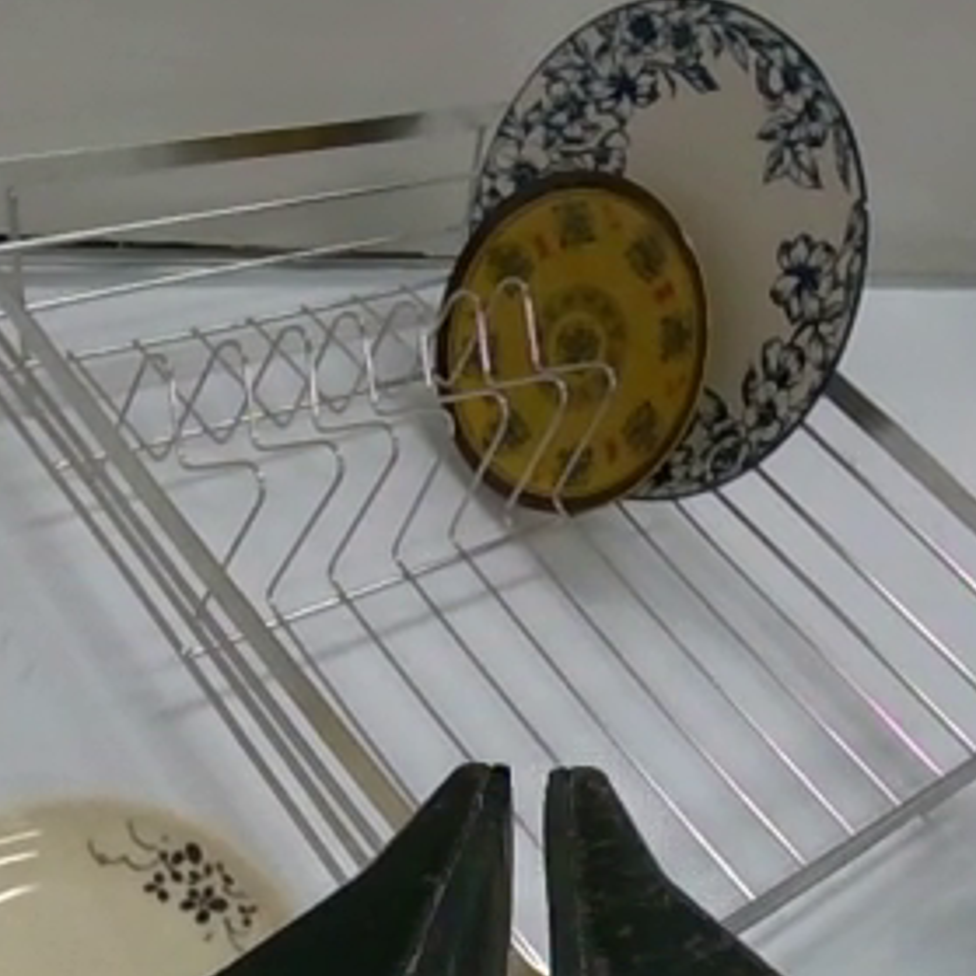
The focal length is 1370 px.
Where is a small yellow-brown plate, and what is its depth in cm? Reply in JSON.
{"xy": [571, 341], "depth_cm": 61.4}
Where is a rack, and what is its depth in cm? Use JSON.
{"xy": [795, 652], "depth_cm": 63.5}
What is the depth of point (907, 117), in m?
0.85
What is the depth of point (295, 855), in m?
0.48
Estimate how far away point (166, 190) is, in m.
0.67
